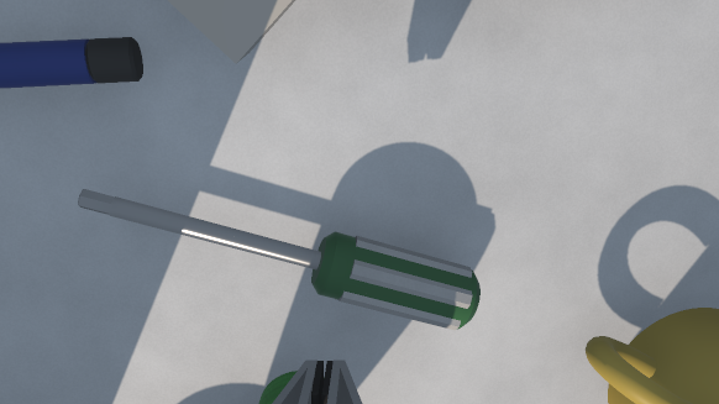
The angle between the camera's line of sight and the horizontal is 72°.
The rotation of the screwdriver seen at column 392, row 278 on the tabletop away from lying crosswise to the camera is 19°.
